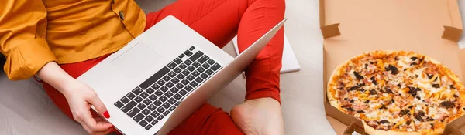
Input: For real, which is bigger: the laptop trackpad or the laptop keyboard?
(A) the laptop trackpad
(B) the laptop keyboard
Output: (B) the laptop keyboard
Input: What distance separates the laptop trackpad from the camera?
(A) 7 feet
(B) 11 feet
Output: (A) 7 feet
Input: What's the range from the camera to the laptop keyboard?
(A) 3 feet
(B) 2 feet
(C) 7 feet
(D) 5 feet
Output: (C) 7 feet
